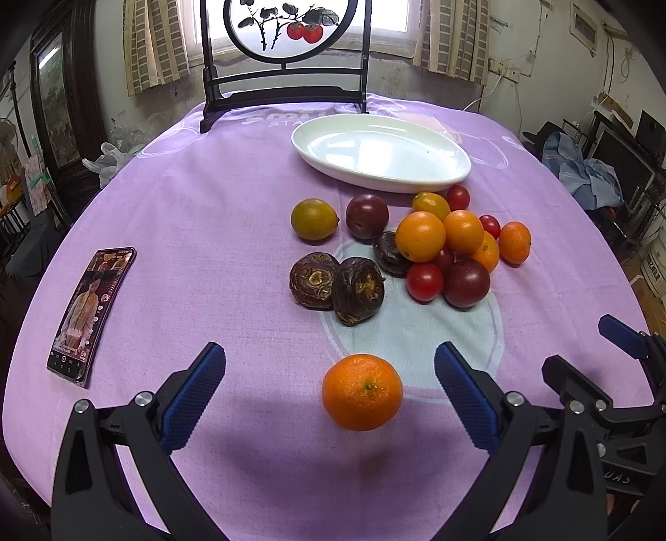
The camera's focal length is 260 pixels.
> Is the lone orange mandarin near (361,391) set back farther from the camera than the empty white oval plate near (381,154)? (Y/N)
N.
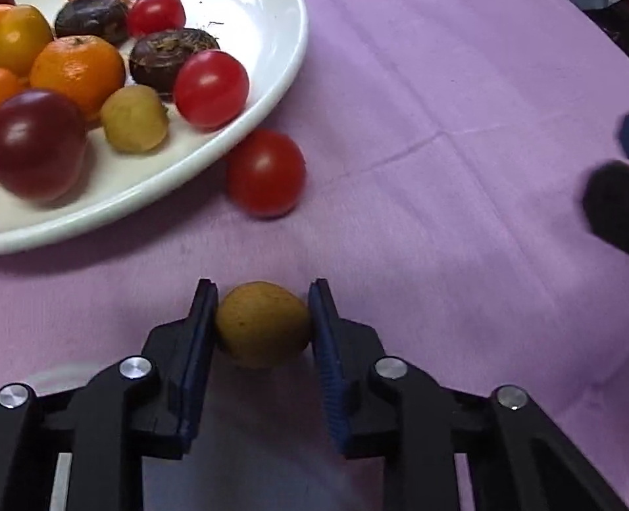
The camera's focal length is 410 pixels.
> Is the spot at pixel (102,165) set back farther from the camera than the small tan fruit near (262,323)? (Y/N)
Y.
